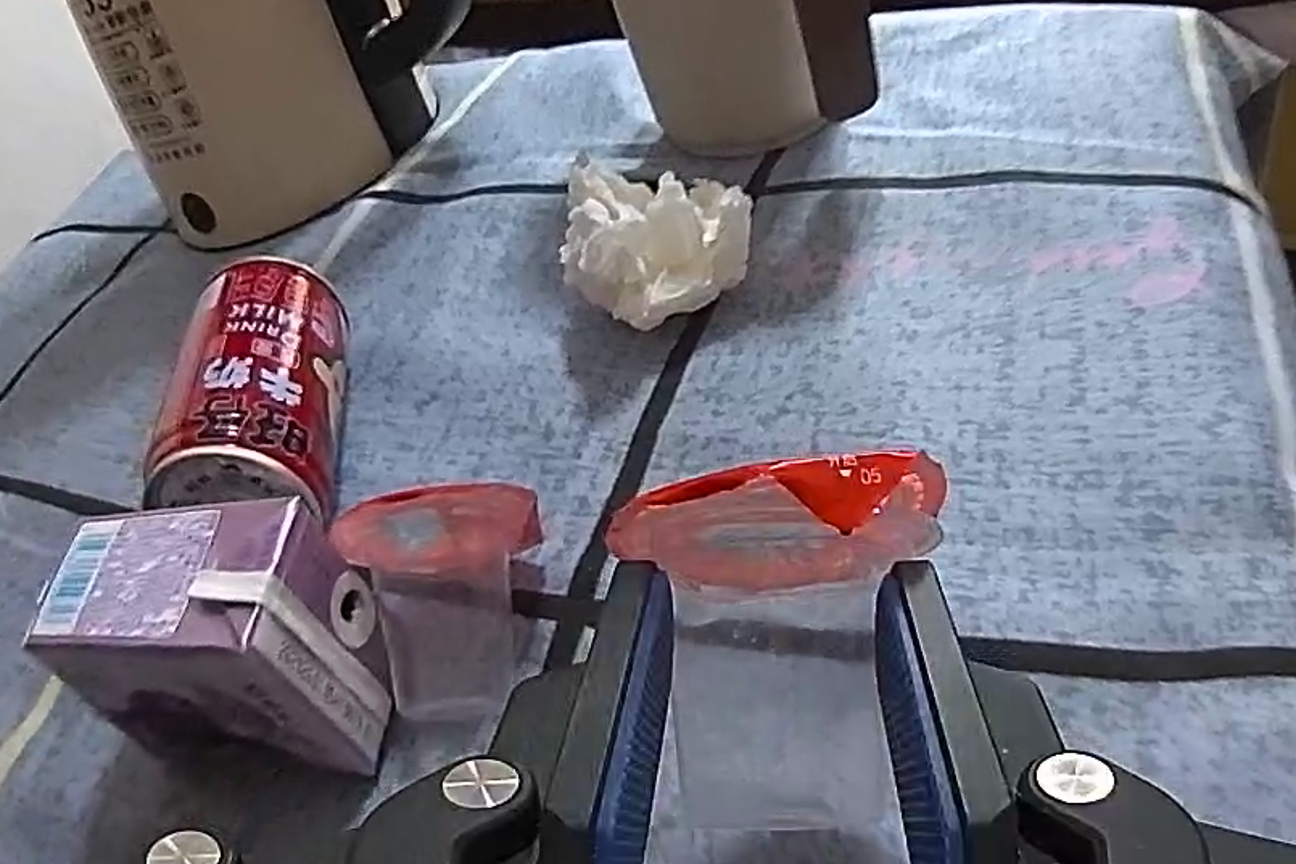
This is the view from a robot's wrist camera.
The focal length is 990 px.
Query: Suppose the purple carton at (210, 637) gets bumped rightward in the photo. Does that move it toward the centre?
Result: yes
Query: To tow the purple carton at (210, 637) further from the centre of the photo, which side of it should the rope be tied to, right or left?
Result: left
